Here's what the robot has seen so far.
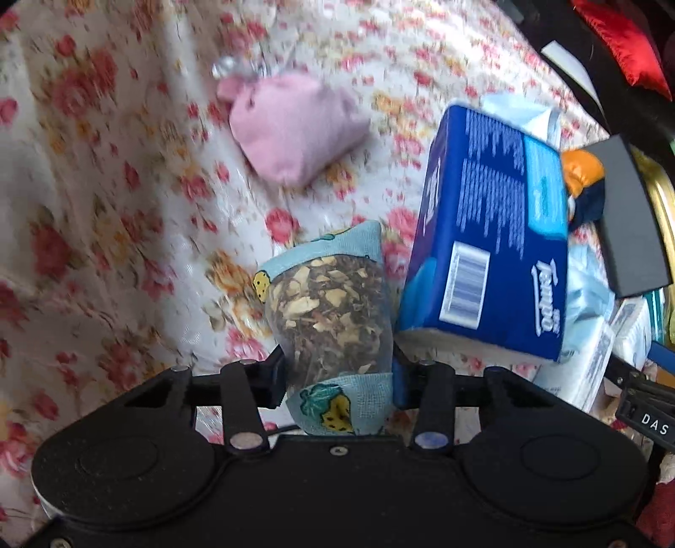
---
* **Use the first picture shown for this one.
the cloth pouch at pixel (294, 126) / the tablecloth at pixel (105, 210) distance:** 4.6 inches
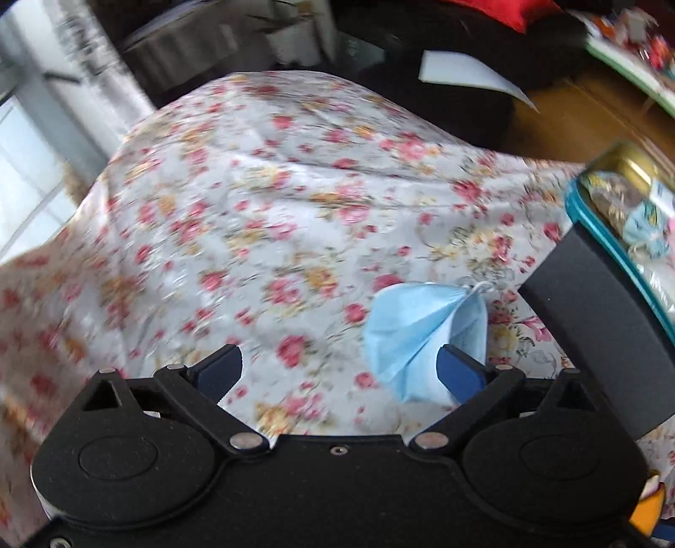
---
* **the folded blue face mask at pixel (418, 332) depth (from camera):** 7.0 inches
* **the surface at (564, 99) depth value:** 33.0 inches
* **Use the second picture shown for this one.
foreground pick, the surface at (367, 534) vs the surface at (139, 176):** the surface at (367, 534)
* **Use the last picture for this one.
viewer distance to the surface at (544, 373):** 7.0 inches
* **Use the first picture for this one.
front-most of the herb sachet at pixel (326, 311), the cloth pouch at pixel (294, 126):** the herb sachet
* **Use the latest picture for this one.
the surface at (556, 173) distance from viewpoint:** 10.1 inches
